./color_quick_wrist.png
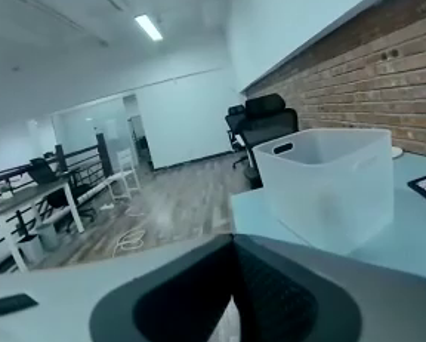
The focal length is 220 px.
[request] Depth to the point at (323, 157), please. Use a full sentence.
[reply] From where the picture was taken, the point at (323, 157) is about 0.71 m away.
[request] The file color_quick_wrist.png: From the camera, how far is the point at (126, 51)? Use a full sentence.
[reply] The picture puts the point at (126, 51) at a depth of 4.39 m.
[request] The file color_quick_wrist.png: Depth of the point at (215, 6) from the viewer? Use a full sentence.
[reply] Looking through the camera, the point at (215, 6) is about 3.32 m away.
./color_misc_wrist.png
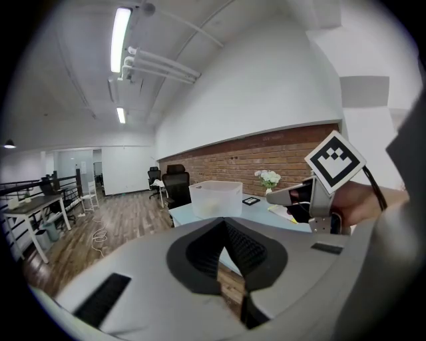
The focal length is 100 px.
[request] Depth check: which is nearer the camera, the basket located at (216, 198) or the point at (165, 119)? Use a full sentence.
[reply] From the camera's viewpoint, the closer of the basket located at (216, 198) and the point at (165, 119) is the basket located at (216, 198).
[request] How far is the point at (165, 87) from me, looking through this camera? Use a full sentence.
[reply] The depth at the point at (165, 87) is 1.87 m.
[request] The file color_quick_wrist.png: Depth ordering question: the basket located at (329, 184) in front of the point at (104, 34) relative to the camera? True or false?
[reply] true
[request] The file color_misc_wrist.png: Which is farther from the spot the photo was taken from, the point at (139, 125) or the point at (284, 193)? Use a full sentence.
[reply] Measured from the camera, the farther of the point at (139, 125) and the point at (284, 193) is the point at (139, 125).
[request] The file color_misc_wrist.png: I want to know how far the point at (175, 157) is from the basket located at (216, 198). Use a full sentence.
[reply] Taking depth into account, the point at (175, 157) and the basket located at (216, 198) are 2.44 m apart.
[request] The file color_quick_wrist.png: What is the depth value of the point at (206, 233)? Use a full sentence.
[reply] The point at (206, 233) lies at roughly 2.20 m from the camera.
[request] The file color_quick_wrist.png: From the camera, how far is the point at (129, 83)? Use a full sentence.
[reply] Along the camera's viewing axis, the point at (129, 83) is 4.57 m out.
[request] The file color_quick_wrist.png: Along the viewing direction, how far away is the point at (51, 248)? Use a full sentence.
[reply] The distance from the camera to the point at (51, 248) is 2.56 m.
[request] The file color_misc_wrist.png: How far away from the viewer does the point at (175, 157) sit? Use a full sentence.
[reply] The camera sees the point at (175, 157) at a depth of 2.65 m.
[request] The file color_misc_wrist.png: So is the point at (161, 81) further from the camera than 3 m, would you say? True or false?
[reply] false
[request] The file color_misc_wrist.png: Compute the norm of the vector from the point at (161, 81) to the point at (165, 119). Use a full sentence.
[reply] The point at (161, 81) and the point at (165, 119) are 1.32 m apart.
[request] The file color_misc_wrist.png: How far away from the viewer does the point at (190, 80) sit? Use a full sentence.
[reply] The camera sees the point at (190, 80) at a depth of 1.50 m.
